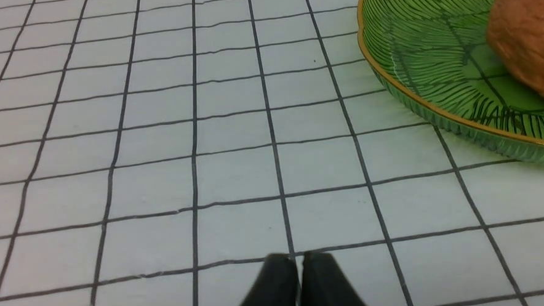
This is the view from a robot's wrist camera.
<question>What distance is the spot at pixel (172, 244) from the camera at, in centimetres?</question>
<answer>That's 28.2 centimeters.</answer>
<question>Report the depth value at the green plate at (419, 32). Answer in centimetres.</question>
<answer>That's 39.8 centimeters.</answer>
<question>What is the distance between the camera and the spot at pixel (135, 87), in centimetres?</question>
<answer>About 38.7 centimeters from the camera.</answer>
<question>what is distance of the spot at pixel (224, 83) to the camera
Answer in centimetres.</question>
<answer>I'd estimate 38.2 centimeters.</answer>
